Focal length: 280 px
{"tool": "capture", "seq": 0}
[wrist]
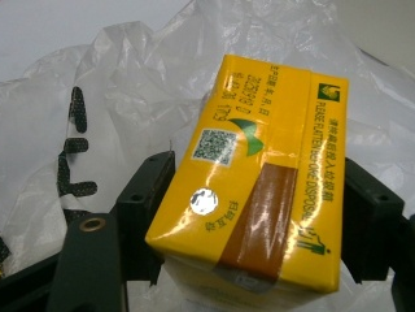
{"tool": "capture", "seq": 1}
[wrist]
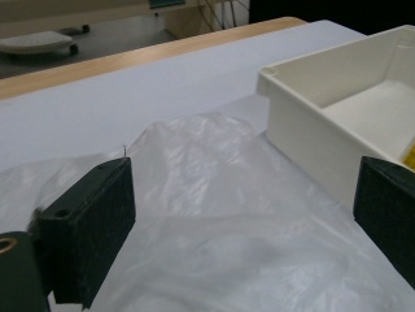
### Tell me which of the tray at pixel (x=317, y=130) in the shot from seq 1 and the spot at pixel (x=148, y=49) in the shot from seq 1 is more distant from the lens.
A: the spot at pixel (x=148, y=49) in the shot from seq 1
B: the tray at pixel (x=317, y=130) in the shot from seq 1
A

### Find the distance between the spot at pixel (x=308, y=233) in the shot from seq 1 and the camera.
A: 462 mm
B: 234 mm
B

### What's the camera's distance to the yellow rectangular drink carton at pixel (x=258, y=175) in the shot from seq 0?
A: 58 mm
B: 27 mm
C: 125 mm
A

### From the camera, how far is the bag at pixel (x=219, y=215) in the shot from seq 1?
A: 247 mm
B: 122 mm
A

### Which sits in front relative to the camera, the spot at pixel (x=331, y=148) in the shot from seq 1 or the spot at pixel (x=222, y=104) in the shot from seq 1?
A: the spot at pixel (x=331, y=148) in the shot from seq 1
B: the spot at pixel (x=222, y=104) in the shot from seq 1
A

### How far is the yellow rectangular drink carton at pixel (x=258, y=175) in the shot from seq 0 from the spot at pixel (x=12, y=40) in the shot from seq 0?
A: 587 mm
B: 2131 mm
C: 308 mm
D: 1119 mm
C

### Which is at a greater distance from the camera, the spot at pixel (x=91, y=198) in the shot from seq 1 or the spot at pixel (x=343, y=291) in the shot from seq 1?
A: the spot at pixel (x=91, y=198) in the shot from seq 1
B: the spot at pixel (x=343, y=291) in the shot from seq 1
B

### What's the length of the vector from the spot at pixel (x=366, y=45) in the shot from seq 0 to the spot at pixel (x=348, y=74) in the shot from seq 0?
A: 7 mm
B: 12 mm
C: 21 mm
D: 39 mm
D

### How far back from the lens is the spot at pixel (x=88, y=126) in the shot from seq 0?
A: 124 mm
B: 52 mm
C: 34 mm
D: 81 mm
A

